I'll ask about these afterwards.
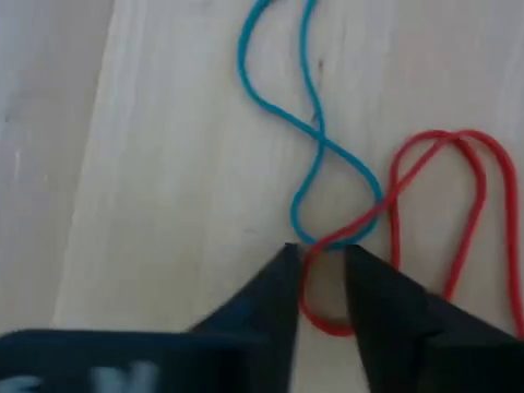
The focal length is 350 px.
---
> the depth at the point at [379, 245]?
0.098 m
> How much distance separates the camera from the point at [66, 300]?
0.112 m
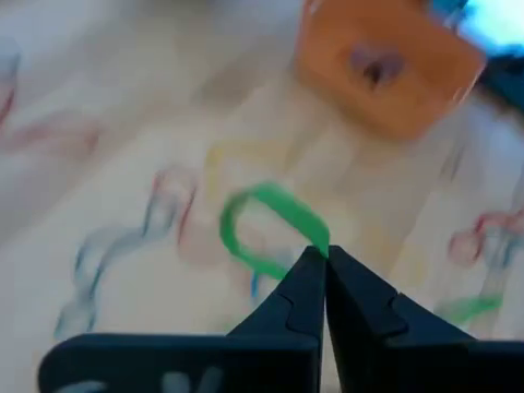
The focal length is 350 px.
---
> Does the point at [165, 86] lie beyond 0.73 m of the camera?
no
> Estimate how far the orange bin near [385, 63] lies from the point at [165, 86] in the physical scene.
0.288 m
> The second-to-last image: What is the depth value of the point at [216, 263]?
0.105 m
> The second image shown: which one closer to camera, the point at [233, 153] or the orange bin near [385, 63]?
the point at [233, 153]
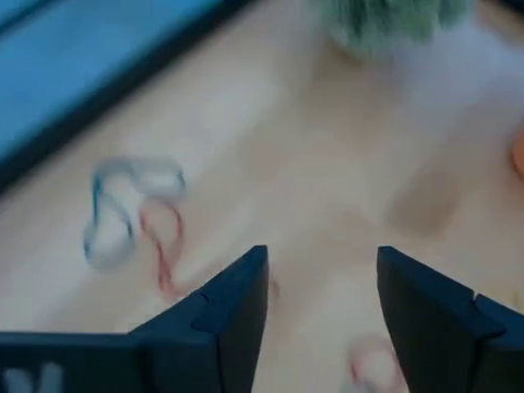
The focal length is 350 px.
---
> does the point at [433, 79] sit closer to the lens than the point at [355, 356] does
no
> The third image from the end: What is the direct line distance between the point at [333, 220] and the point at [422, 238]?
0.025 m
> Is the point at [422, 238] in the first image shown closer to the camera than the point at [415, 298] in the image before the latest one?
yes
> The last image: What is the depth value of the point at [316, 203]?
0.299 m
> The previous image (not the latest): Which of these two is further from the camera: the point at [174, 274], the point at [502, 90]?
the point at [502, 90]
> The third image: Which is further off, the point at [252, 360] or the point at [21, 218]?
the point at [21, 218]
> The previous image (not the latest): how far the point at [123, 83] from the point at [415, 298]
0.371 m
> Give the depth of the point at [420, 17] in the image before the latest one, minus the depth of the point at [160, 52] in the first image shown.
0.315 m
